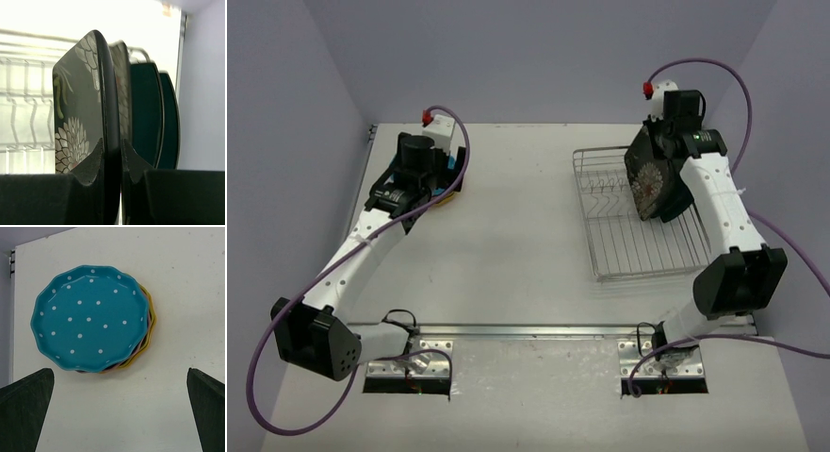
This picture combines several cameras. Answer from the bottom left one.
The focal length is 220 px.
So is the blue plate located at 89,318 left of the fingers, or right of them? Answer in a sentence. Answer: The blue plate located at 89,318 lies to the gripper's left.
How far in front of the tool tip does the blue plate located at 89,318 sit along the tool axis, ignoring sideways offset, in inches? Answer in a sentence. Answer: Along the gripper's pointing direction, the blue plate located at 89,318 lies ahead of the fingertips by 7.8 inches.
